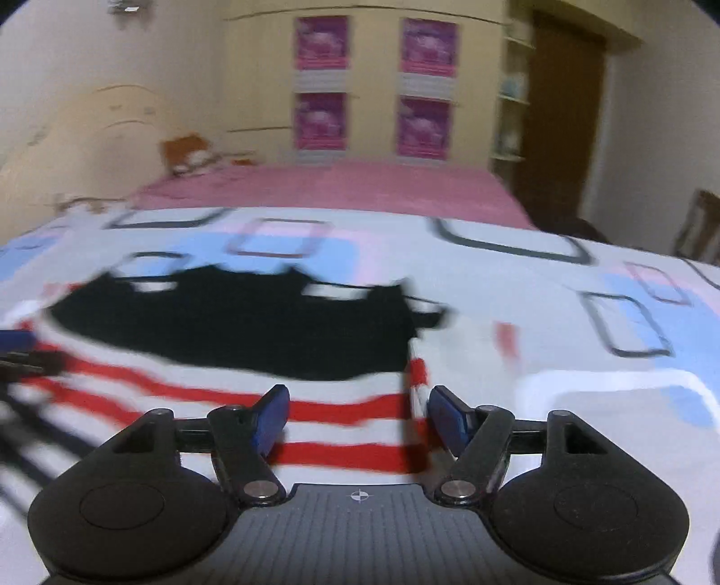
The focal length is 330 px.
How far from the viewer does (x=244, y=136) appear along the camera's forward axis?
223.8cm

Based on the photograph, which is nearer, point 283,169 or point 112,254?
point 112,254

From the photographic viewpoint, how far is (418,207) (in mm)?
1279

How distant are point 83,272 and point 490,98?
100.21 inches

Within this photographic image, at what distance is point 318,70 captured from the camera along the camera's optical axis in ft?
6.35

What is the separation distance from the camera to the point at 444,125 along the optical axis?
2115 millimetres

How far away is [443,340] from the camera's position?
0.804 feet

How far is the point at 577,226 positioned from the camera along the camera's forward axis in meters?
2.58

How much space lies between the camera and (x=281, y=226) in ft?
1.42

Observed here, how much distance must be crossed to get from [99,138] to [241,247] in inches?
55.91

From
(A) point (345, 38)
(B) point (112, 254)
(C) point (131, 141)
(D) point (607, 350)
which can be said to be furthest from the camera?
(A) point (345, 38)

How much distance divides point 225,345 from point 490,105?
2524 mm

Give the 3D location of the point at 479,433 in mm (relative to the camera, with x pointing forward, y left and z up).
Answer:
(80, -31, -32)

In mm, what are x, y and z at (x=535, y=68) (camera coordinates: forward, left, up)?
(1966, -1438, 2039)

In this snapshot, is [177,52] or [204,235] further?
[177,52]

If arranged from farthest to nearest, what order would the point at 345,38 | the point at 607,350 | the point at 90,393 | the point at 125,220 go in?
the point at 345,38 > the point at 125,220 > the point at 607,350 > the point at 90,393

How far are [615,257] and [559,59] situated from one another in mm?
2827

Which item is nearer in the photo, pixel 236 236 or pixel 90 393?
pixel 90 393

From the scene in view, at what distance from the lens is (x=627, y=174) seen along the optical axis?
6.452 feet

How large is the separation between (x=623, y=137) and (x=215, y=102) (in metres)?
3.32

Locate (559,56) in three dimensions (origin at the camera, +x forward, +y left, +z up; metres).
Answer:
(1.853, -1.670, 2.176)

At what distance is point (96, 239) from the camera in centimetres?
41.6

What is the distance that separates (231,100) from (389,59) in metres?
1.22
